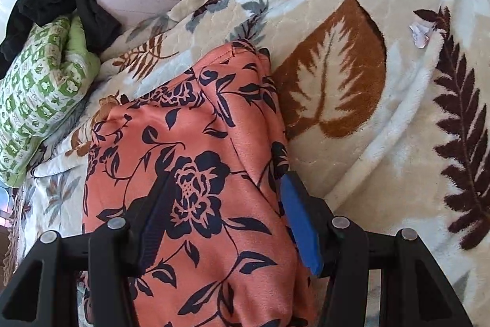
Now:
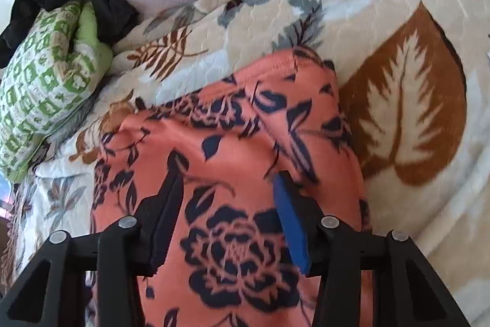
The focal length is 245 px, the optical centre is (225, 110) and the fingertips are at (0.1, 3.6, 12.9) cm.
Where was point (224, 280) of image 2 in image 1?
[183, 214]
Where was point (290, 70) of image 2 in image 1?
[229, 57]
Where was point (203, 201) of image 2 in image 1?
[167, 157]
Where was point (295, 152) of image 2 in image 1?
[223, 110]
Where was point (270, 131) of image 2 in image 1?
[209, 99]
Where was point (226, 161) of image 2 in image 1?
[181, 126]
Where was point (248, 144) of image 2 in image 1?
[196, 111]
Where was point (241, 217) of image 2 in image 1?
[188, 162]
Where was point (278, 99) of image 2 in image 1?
[213, 75]
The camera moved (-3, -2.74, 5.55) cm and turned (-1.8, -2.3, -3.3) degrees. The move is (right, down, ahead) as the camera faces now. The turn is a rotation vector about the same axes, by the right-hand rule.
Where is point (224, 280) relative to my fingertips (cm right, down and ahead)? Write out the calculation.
Match in image 1: (183, 214)
Lens distortion: too large to triangulate
Depth by eye ≈ 11.4 cm
Right of the camera ≈ -0.1 cm
Down from the camera ≈ 9.5 cm
From the fingertips = (right, down, depth) - fingertips = (-0.1, 9.5, 11.4) - (0.1, 3.6, 12.9) = (-0.2, 5.9, -1.5) cm
Would the fingertips close on that exact spot? no
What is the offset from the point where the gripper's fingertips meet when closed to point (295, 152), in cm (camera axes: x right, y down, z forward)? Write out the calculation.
Match in image 1: (223, 110)
Lens distortion: small
With the camera's turn undone = (223, 110) rotated by (1.8, 2.3, 3.3) degrees = (233, 102)
Disparity in x = 233 - 295 = -62 px
Pixels from centre = 233 - 225 = 8 px
Depth = (focal length * move right - pixels from centre * move ahead) / disparity = (245 * (-3) - 8 * 5.55) / (-62) = (-735 - 44.4) / (-62) = -779.4 / (-62) = 12.6 cm
Right of the camera ≈ 3.8 cm
Down from the camera ≈ 2.2 cm
From the fingertips = (right, down, depth) - fingertips = (3.8, 2.2, 12.6) - (0.1, 3.6, 12.9) = (3.7, -1.4, -0.3) cm
Would the fingertips close on that exact spot? maybe
